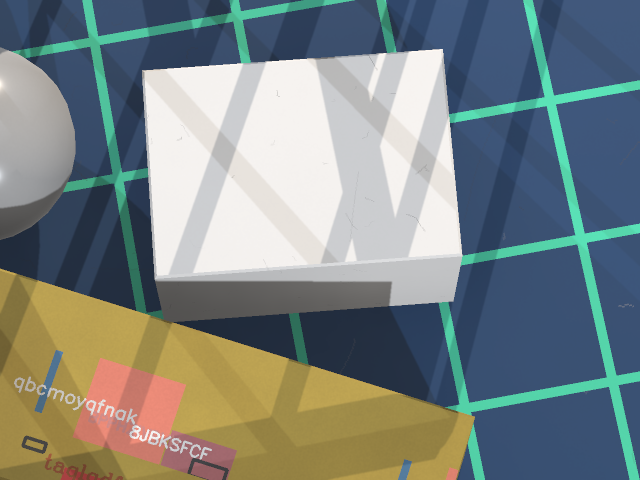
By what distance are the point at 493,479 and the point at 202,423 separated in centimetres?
11.8

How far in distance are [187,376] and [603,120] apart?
19.0 centimetres

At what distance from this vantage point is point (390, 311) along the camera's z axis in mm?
910

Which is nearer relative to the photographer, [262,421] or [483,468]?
[262,421]

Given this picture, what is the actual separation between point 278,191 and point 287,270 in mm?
26

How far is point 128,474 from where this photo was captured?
825mm

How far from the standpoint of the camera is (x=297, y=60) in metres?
0.871

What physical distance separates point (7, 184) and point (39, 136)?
19 millimetres

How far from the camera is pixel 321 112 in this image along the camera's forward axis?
34.09 inches

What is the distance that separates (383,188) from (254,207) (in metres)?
0.042

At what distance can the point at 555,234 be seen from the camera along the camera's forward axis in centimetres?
91.7

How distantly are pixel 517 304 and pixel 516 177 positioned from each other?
46mm

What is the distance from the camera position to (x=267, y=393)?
83.2cm

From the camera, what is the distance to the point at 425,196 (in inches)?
33.79

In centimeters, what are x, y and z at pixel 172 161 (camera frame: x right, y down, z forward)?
(-4.8, -2.6, 86.1)

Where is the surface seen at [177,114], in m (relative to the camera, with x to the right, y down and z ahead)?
(-0.047, -0.041, 0.866)

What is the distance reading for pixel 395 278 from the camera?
2.868 feet

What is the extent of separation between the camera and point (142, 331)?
2.747 ft

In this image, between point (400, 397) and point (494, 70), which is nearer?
point (400, 397)

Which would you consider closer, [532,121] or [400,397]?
[400,397]

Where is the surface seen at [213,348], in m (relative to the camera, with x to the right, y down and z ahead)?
(-0.034, 0.034, 0.836)
